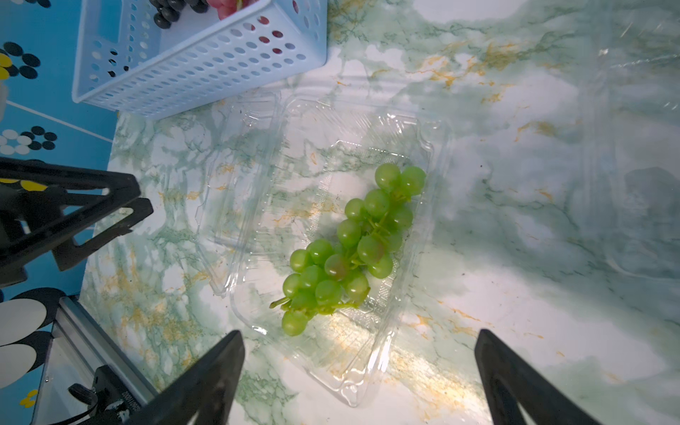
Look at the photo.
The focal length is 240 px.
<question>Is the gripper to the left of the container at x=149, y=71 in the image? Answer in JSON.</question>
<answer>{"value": false}</answer>
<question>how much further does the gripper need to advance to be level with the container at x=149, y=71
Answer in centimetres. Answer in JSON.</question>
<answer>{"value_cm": 20.7}</answer>
